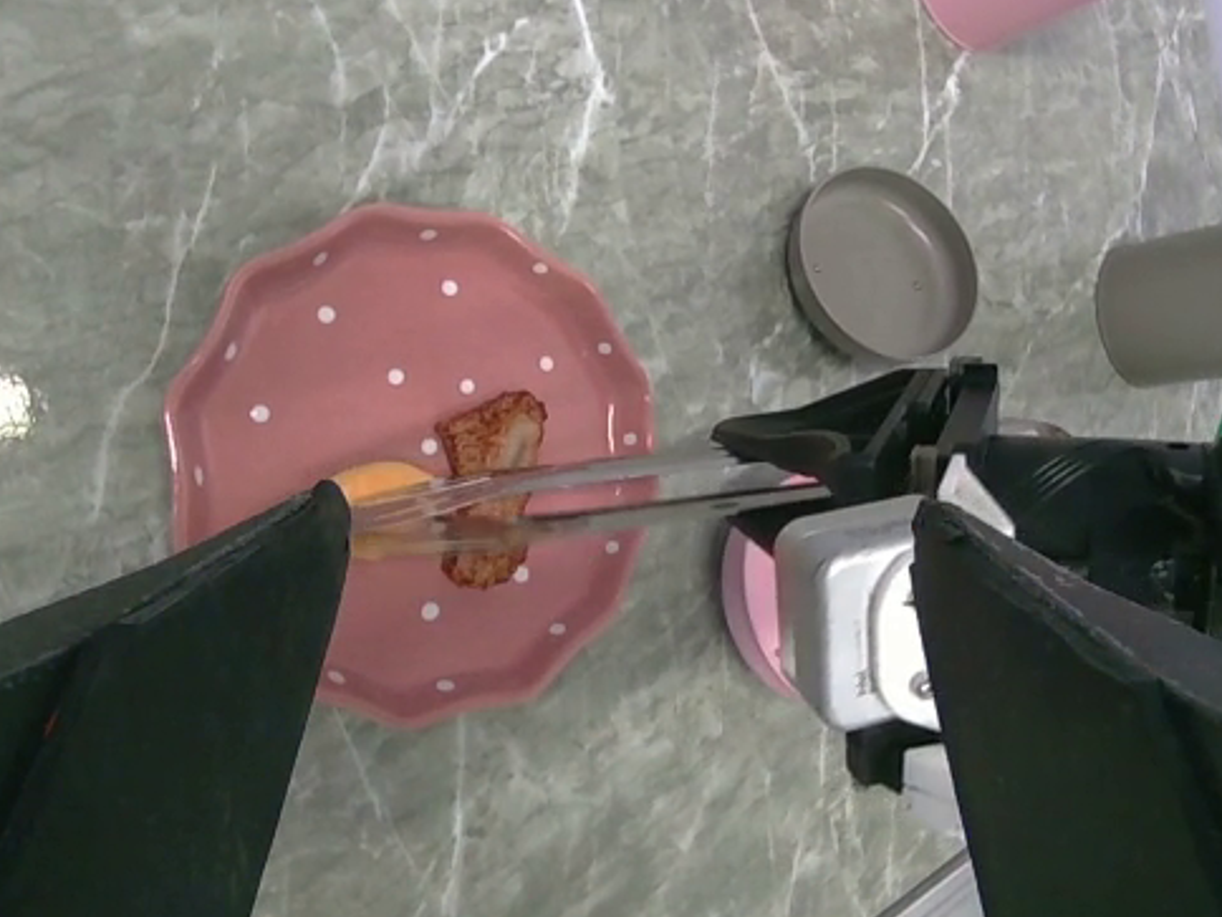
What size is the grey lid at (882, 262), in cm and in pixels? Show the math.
True span ≈ 10.3 cm
Edges: (882, 170), (882, 357)
Span in pixels = 357 − 170 = 187 px
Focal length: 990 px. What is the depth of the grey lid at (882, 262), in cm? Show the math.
Distance from the camera = focal length × true span / span in pixels = 990 × 10.3 / 187 = 54.5 cm
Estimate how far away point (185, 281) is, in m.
0.352
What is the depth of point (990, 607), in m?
0.113
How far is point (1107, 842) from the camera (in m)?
0.083
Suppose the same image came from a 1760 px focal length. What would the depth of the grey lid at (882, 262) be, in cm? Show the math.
Distance from the camera = focal length × true span / span in pixels = 1760 × 10.3 / 187 = 96.9 cm
